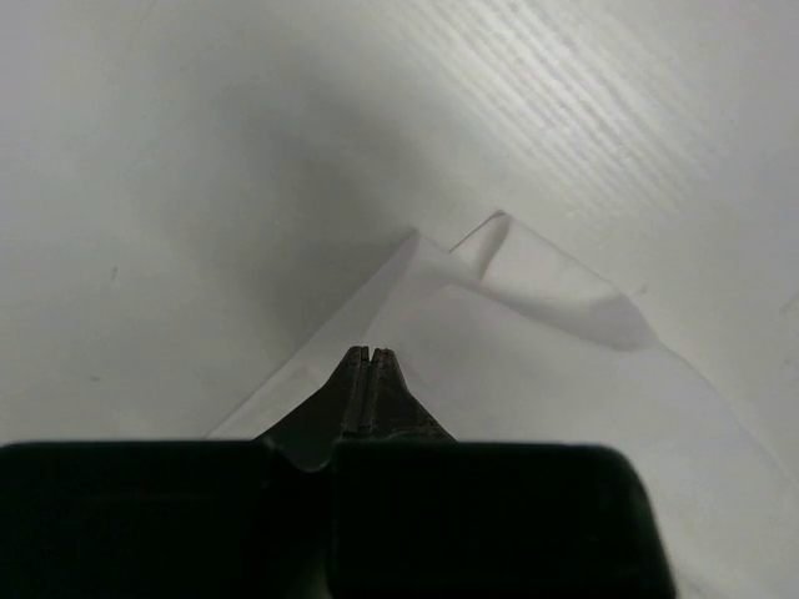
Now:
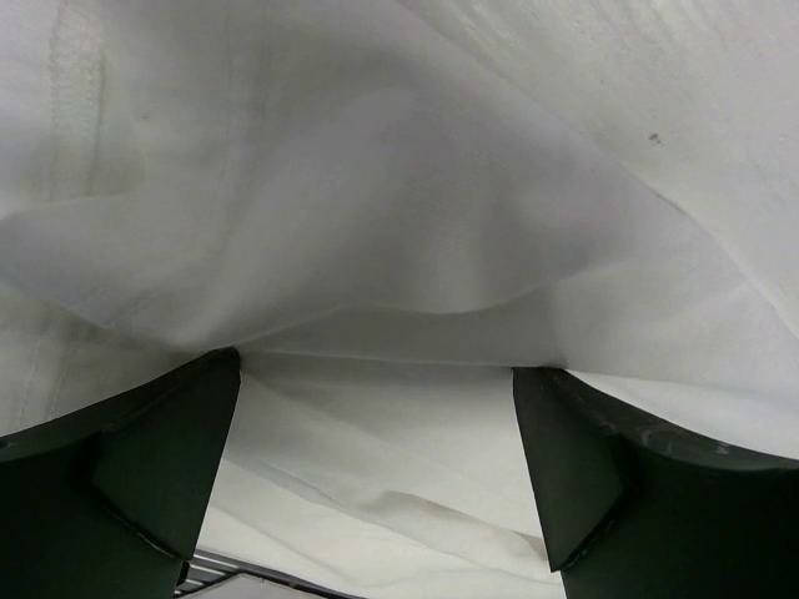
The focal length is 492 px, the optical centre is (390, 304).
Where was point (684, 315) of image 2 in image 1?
[580, 433]
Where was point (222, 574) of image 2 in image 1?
out of view
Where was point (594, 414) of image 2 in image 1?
on the gripper
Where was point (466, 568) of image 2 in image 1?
out of view
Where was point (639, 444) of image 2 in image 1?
on the gripper
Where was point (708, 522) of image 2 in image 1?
on the gripper
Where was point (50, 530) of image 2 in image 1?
on the gripper
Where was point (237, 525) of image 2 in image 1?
out of view
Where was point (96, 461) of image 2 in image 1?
on the gripper
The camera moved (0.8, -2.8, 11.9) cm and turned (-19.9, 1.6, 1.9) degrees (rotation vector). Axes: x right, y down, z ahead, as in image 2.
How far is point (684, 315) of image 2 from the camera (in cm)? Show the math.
Match in image 1: (580, 433)
Lens distortion: small
With the camera's turn undone = (580, 433) rotated by (19.9, -1.6, -1.9) degrees = (561, 253)
Disparity in x = 561 - 684 = -123 px
Pixels from centre = 561 - 390 = 171 px
Depth = (focal length × move right - pixels from centre × move ahead) / disparity = (492 × 0.8 - 171 × 11.9) / (-123) = (393.6 - 2034.9) / (-123) = -1641.3 / (-123) = 13.3 cm
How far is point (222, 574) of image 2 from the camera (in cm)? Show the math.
Match in image 1: out of view, so can't triangulate
Estimated depth ≈ 29.9 cm
